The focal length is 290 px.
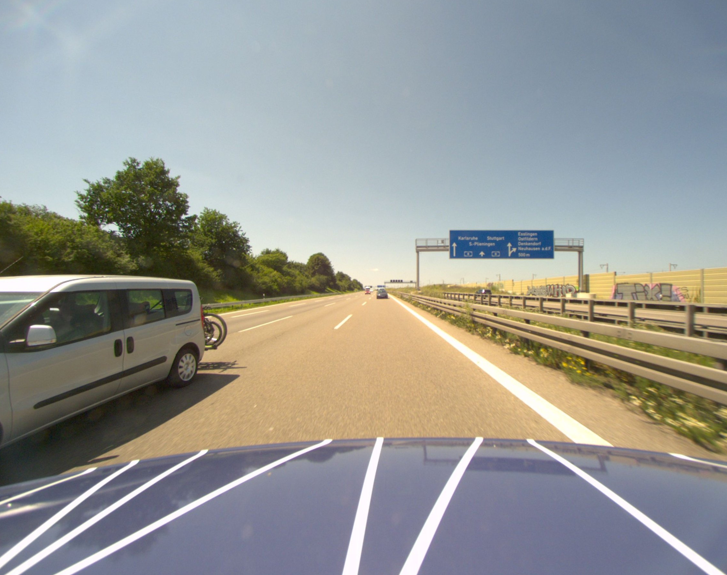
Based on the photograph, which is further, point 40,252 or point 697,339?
point 40,252

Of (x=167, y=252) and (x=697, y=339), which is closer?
(x=697, y=339)

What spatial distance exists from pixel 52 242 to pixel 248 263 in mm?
22937

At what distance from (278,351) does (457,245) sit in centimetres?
3524

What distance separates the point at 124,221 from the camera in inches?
994

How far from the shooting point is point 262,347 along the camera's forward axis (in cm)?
903

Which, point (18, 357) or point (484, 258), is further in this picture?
point (484, 258)

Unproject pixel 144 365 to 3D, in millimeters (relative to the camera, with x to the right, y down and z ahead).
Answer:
(-2985, 1075, 4218)

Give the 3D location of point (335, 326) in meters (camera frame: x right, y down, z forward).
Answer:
(-1.22, 1.79, 13.40)

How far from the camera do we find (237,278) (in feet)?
137

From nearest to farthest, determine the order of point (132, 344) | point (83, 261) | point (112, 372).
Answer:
point (112, 372), point (132, 344), point (83, 261)

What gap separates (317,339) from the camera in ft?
33.1

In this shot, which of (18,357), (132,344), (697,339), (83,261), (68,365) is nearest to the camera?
(18,357)

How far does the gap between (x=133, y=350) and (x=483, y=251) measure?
4037 cm

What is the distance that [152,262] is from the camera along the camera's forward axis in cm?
2572

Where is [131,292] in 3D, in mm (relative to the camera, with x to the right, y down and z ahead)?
(-3155, 78, 4224)

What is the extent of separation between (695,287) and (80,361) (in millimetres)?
39110

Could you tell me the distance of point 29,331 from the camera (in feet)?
14.2

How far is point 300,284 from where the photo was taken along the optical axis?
207 feet

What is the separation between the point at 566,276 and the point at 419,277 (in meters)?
24.1

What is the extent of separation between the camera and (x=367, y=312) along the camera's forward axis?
20.1 metres

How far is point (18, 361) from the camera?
294 cm

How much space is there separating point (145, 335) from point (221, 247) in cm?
3750
